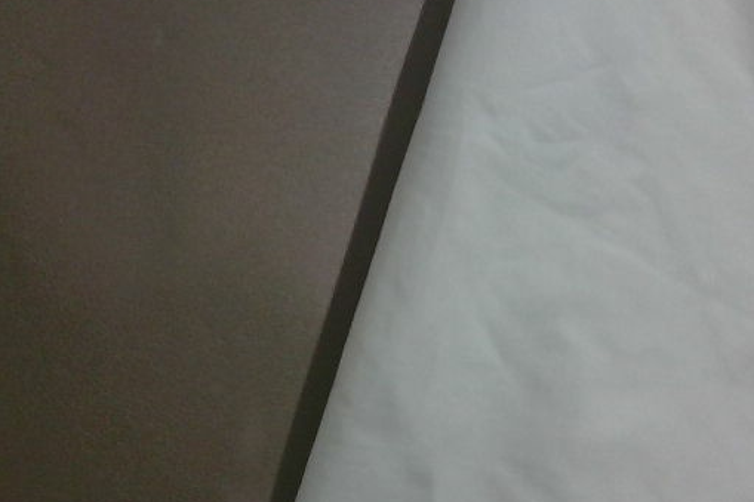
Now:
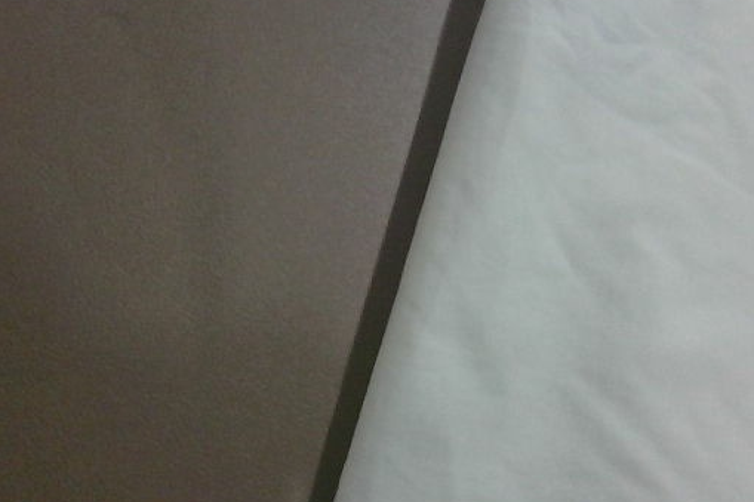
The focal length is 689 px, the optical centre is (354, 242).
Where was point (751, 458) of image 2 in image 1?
out of view
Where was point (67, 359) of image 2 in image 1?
[0, 464]
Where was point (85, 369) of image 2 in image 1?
[18, 474]
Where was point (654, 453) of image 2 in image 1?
out of view
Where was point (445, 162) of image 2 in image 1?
[381, 259]
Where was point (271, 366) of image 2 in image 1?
[204, 464]
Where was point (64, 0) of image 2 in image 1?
[9, 108]
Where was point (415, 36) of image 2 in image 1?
[356, 135]
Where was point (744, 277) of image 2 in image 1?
[666, 363]
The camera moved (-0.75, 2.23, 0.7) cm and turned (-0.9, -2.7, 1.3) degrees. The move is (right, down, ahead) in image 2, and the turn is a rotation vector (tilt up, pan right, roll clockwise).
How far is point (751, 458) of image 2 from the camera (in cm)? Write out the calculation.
Same point in image 1: out of view, so can't triangulate
Depth ≈ 20.0 cm
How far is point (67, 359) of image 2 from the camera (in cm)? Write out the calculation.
Same point in image 1: (0, 464)
Lens distortion: small
With the camera's turn undone = (0, 464) rotated by (0.9, 2.7, -1.3) degrees = (47, 455)
Parallax in y = 455 - 359 = 96 px
Pixels from centre = 455 - 242 = 213 px
Depth = (focal length · move down - pixels from centre · move ahead) / parallax = (689 · 2.23 - 213 · 0.7) / 96 = (1536.47 - 149.1) / 96 = 1387.37 / 96 = 14.5 cm
